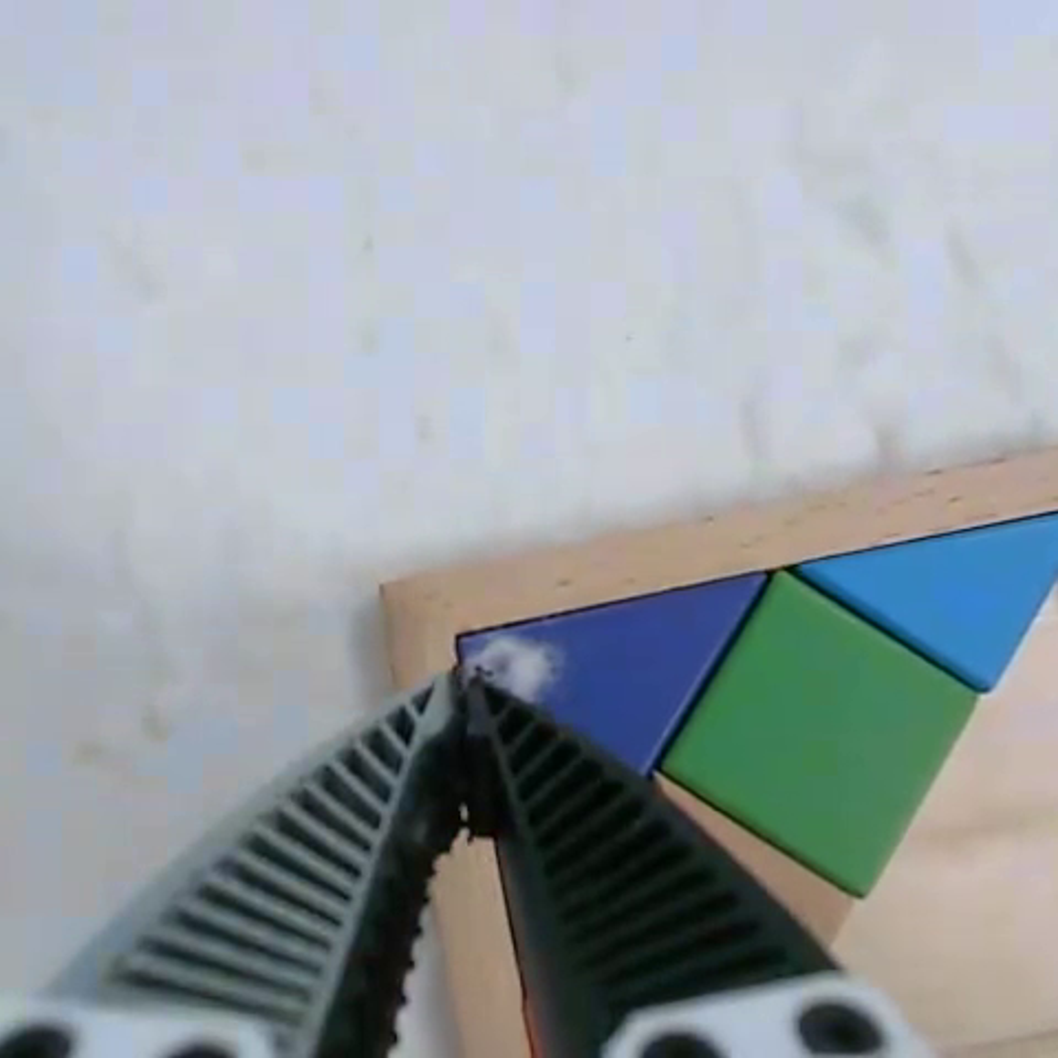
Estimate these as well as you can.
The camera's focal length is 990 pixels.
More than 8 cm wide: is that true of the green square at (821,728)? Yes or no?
No
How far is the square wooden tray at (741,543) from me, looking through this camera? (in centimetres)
Approx. 15.6 cm
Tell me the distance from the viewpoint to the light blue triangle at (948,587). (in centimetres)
Approx. 15.4 cm
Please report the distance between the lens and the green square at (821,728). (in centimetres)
Approx. 14.8 cm
